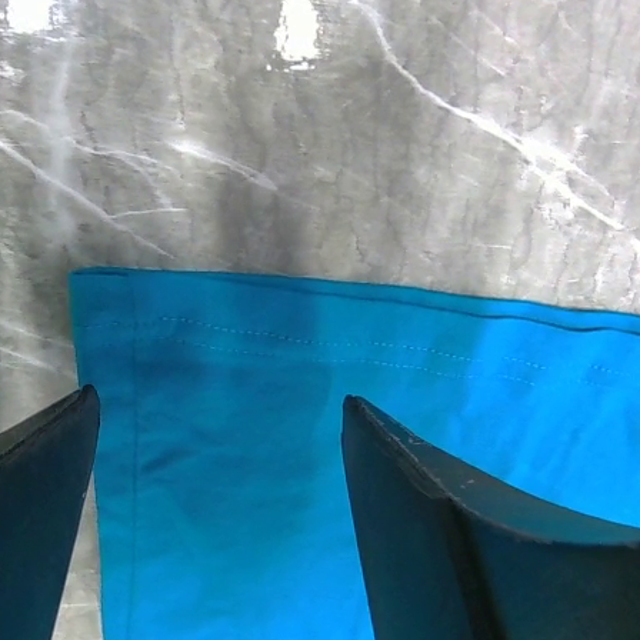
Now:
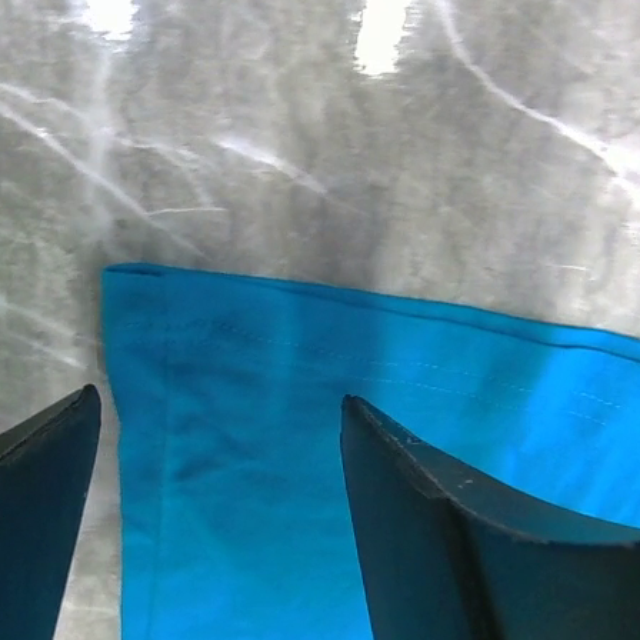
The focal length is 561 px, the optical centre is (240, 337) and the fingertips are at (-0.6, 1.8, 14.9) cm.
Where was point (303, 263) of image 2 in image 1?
[260, 256]
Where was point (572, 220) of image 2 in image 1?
[496, 205]
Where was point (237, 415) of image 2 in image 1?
[205, 405]
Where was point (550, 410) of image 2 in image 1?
[486, 376]
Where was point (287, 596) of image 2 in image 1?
[262, 576]
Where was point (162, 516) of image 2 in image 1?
[137, 507]
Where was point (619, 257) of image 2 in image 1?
[536, 235]
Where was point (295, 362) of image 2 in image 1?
[257, 350]
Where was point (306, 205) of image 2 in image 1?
[260, 201]
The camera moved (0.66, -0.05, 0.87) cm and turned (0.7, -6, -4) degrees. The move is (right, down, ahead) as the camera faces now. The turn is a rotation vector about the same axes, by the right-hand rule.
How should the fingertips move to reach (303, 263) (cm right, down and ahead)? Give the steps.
Match in image 1: (260, 256)
Lens distortion: small
Without the rotation = (260, 256) rotated by (-0.7, 6, 4) degrees = (325, 266)
Shift in x = 325 - 303 = 22 px
Pixels from centre = 325 - 240 = 85 px
Depth = (focal length * move right - pixels from centre * move ahead) / shift = (561 * 0.66 - 85 * 0.87) / 22 = (370.26 - 73.95) / 22 = 296.31 / 22 = 13.5 cm
Right of the camera = (x - centre x) * depth / focal length = (303 - 240) * 13.5 / 561 = 1.5 cm
Down from the camera = (y - centre y) * depth / focal length = (263 - 337) * 13.5 / 561 = -1.8 cm
Offset = (right, down, depth) - fingertips = (1.5, -1.8, 13.5) - (-0.6, 1.8, 14.9) = (2.1, -3.6, -1.4) cm
Between the fingers? no
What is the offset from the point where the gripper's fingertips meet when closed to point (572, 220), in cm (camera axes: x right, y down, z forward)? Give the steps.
Match in image 1: (496, 205)
Lens distortion: small
Without the rotation = (496, 205) rotated by (-0.7, 6, 4) degrees = (579, 226)
Shift in x = 579 - 572 = 7 px, too small to triangulate
Depth by eye ~ 13.1 cm
Right of the camera = (x - centre x) * depth / focal length = (572 - 240) * 13.1 / 561 = 7.8 cm
Down from the camera = (y - centre y) * depth / focal length = (220 - 337) * 13.1 / 561 = -2.7 cm
Offset = (right, down, depth) - fingertips = (7.8, -2.7, 13.1) - (-0.6, 1.8, 14.9) = (8.4, -4.5, -1.8) cm
Between the fingers? no
